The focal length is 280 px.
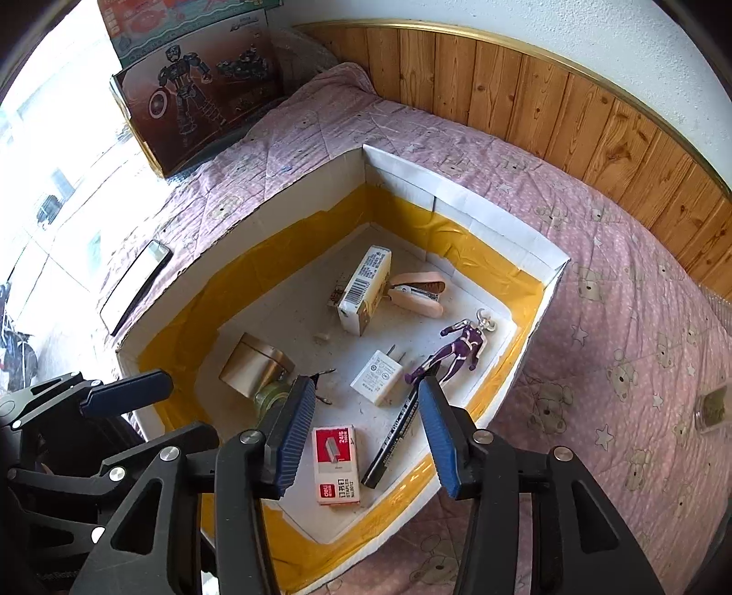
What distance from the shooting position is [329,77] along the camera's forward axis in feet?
1.683

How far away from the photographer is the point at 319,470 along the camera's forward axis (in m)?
0.210

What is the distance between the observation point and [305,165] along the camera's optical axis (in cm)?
43.2

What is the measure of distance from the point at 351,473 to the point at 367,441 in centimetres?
3.5

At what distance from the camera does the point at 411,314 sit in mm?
288

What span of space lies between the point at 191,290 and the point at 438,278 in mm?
232

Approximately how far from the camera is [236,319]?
0.267m

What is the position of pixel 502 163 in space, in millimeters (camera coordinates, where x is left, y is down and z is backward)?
(-244, -263, -412)

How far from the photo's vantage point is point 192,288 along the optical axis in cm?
20.2

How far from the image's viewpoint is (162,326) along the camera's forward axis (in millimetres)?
195

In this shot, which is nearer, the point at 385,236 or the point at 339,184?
the point at 339,184

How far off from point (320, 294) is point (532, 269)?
216 millimetres

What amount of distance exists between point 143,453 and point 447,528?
0.792 ft

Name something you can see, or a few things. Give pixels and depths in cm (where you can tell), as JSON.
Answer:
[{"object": "white cardboard box", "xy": [498, 214], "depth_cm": 19.6}, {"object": "gold tin", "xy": [254, 363], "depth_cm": 22.7}, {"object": "phone", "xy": [137, 284], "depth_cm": 34.6}, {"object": "white charger", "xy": [377, 377], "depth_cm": 24.1}, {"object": "toy box", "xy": [192, 87]}, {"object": "carton", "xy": [363, 290], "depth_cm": 24.4}]

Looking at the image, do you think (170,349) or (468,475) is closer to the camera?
(468,475)

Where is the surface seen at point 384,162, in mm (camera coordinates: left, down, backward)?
(-18, -141, -243)

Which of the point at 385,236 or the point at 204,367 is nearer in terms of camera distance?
the point at 204,367

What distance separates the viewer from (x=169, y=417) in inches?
6.89
